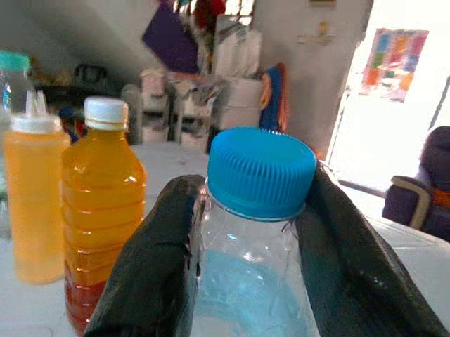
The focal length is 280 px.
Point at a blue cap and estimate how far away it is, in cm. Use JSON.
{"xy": [261, 170], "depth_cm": 6.9}
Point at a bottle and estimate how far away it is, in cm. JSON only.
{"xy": [103, 175], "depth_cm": 19.5}
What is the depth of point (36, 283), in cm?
27.6
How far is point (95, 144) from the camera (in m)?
0.200
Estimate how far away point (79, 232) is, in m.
0.203
